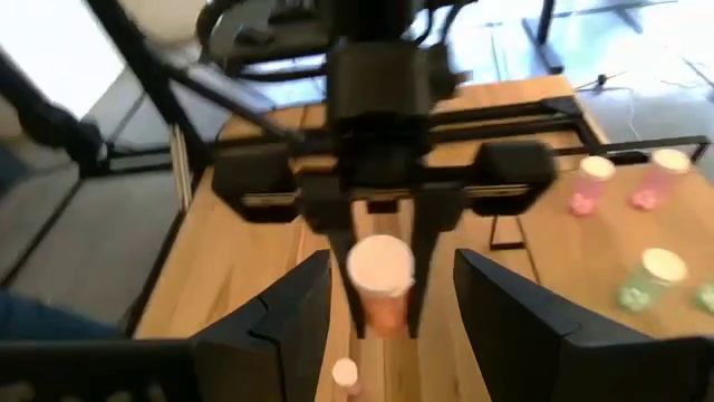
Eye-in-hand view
Q: Say the move that gets the fingers lined up with the white cap at <663, 262>. [millimeters] Format: JSON Positive means right and up.
A: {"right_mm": 207, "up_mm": -78}
Q: whats the distance to the pink bottle at <596, 172> from the gripper fingers
[millimeters] Format: JSON
A: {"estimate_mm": 304}
Q: How far forward must the end effector still travel before its fingertips draw even with the white cap at <663, 262>? [millimeters] Format: JSON
A: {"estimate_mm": 133}
